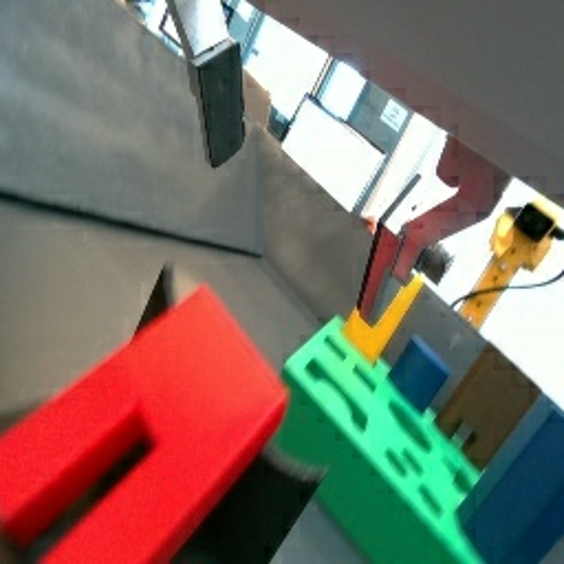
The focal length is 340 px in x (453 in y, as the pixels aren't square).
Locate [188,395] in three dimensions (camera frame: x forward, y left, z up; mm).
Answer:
(145, 37, -36)

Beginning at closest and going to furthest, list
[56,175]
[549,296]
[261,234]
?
[56,175] → [261,234] → [549,296]

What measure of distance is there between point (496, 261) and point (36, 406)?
617 millimetres

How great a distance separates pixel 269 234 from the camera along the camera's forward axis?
65.1 cm

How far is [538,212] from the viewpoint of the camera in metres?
0.502

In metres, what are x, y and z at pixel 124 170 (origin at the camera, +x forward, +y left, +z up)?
(0.380, 0.168, 0.093)

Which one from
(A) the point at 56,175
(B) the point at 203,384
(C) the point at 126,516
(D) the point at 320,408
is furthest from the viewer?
(A) the point at 56,175

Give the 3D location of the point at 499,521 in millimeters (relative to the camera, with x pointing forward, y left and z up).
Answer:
(247, -162, -130)

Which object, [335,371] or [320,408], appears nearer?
[320,408]

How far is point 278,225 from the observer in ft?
2.127

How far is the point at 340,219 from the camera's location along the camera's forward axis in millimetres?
613

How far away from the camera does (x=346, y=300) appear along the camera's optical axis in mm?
591

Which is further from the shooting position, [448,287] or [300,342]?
[448,287]

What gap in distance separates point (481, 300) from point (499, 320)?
250.9 centimetres

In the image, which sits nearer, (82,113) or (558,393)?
(82,113)

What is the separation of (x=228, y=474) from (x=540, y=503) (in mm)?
230

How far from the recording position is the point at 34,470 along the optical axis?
0.398ft

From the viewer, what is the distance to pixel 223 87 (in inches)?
5.73

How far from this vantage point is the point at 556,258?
243.0 centimetres

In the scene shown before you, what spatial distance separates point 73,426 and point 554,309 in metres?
3.179

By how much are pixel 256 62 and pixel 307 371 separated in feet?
14.866

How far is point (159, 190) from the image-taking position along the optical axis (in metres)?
0.424

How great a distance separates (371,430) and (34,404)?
23.6 centimetres
